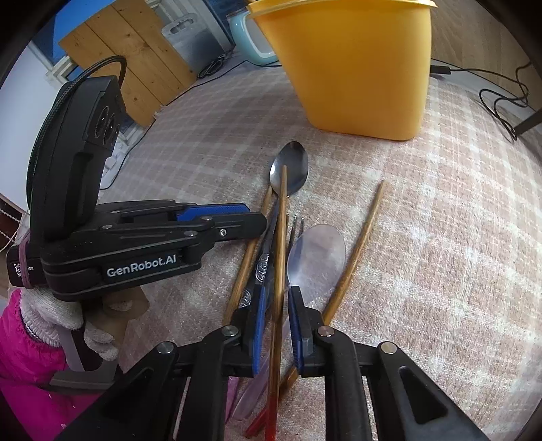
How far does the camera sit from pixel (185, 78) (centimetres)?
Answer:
It's roughly 46.0 cm from the lens.
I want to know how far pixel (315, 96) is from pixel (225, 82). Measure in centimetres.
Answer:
Best guess: 33.3 cm.
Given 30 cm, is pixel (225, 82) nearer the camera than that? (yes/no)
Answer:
No.
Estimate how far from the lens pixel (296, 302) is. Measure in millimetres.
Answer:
100 mm or so.
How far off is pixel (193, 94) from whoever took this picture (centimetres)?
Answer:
The depth is 40.8 cm.
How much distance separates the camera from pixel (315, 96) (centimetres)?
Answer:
Roughly 14.8 cm.
